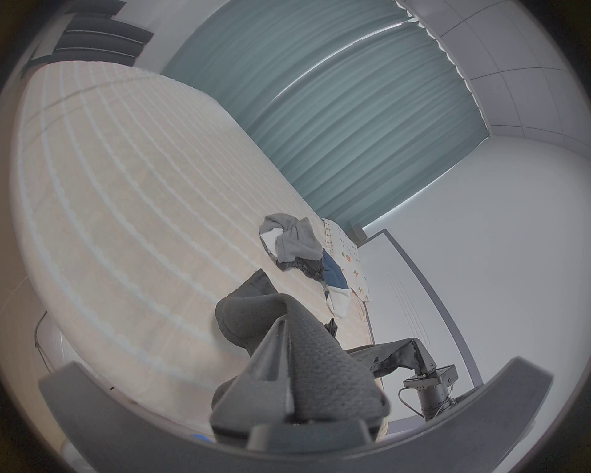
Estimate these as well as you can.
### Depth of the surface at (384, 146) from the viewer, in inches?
53.6 in.

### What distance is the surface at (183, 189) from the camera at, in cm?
35.8 cm.

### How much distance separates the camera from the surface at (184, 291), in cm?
24.3 cm.

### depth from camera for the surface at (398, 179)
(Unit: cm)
149.7 cm.

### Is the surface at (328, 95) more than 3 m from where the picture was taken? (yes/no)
No.

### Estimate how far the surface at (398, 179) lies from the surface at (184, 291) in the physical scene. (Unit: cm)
195.4 cm.

